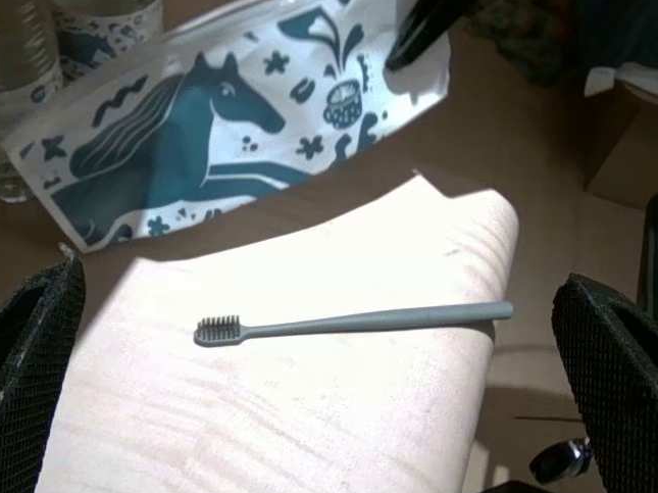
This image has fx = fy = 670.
The length of the bag is what?
[A] 123 cm
[B] 67 cm
[C] 20 cm
[D] 37 cm
Answer: [C]
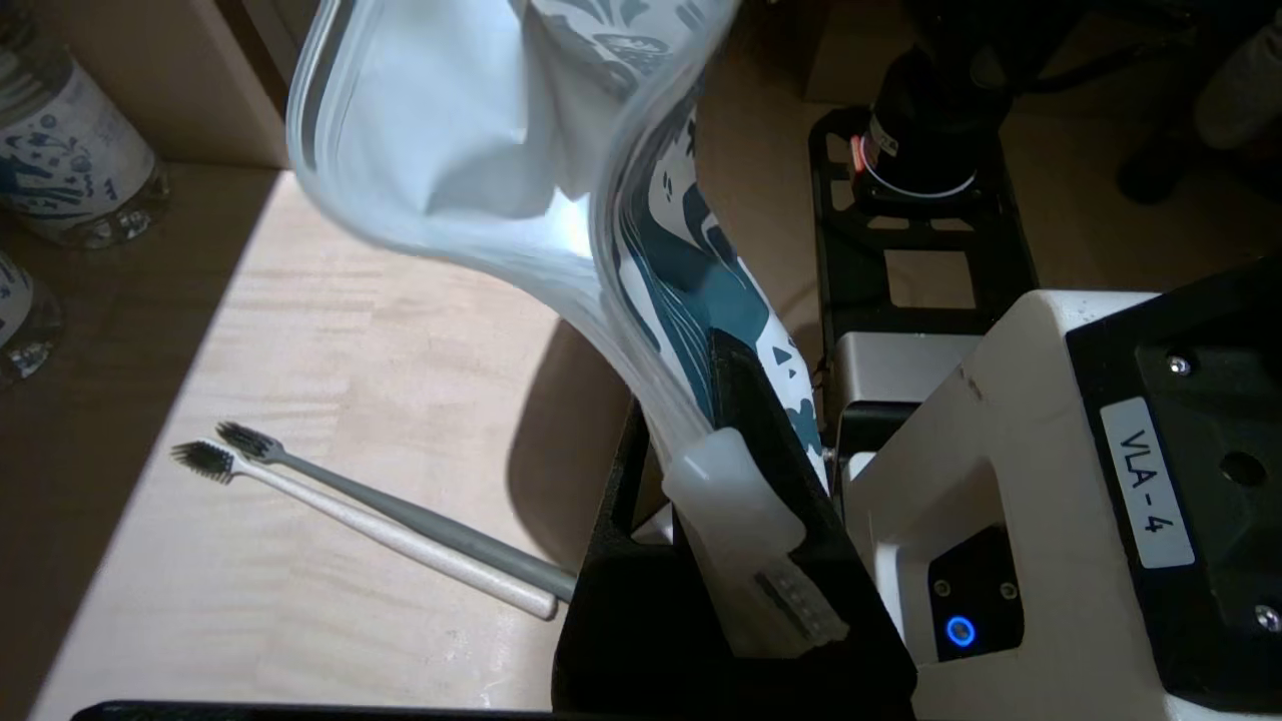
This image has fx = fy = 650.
The length of the white label at (1159, 529) is what?
[A] 2 cm
[B] 4 cm
[C] 8 cm
[D] 16 cm
Answer: [B]
